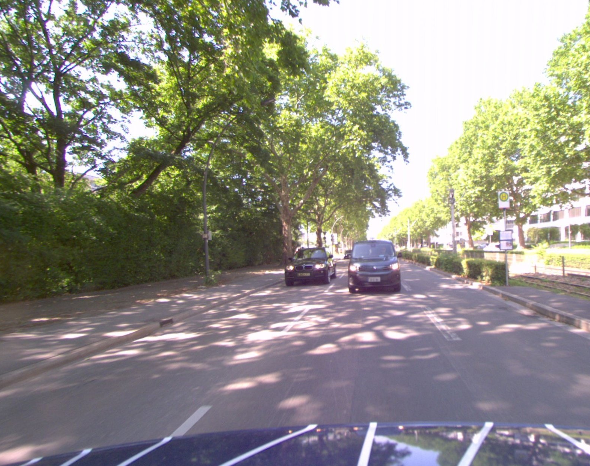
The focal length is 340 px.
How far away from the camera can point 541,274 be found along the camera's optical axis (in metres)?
14.1

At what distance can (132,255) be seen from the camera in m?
17.4

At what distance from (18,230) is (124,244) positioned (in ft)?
13.3

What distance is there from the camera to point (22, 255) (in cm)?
1218

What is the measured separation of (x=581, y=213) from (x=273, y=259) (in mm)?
59758

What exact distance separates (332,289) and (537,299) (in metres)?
7.73

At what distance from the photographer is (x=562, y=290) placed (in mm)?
9563

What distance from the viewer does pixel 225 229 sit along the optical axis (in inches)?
1115

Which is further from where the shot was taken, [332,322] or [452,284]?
[452,284]

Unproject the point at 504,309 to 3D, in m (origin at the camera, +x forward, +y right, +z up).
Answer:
(7.76, 5.41, -1.95)

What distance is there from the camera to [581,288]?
9449 mm

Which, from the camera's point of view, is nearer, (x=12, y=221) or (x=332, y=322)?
(x=332, y=322)

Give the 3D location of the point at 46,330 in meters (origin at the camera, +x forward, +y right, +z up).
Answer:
(8.67, -5.09, -2.13)

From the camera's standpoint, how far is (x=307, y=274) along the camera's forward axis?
1501cm

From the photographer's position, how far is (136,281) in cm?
1757

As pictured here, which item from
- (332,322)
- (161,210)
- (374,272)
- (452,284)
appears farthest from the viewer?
(161,210)

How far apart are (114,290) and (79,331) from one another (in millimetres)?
10089

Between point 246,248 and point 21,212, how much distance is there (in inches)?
731

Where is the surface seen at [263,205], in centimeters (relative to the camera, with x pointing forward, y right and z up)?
(3341, -245, 251)

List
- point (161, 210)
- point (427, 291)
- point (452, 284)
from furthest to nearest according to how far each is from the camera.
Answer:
1. point (161, 210)
2. point (452, 284)
3. point (427, 291)

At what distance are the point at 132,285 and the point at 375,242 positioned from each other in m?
11.2

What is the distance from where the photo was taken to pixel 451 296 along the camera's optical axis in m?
9.99

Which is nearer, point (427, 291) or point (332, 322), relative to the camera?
point (332, 322)
